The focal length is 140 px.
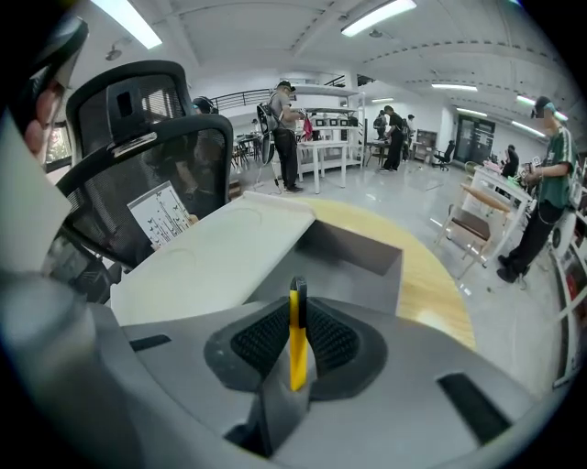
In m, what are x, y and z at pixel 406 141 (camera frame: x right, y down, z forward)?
(2.641, -2.123, 2.436)

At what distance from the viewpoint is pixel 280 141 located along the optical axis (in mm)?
1733

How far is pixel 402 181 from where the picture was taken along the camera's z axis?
2.343 metres

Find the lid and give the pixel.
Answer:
[215, 249]

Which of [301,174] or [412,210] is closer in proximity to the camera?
[412,210]

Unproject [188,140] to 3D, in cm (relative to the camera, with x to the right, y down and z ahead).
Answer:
(-23.8, -19.8, 22.7)

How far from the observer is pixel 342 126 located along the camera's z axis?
2625mm

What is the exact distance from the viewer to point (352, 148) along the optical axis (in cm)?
336.1

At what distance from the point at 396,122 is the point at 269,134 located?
2.881m

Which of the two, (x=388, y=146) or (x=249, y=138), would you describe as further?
(x=249, y=138)

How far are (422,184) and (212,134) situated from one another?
3497 mm

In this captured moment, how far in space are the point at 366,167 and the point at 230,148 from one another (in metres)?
3.819

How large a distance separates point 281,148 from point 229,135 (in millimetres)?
1756

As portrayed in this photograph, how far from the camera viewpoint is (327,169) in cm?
325.3

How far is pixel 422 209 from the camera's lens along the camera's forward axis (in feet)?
5.039

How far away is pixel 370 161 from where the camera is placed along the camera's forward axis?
3717 millimetres

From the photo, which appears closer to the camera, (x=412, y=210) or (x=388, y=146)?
(x=412, y=210)

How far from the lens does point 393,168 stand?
283.8 centimetres
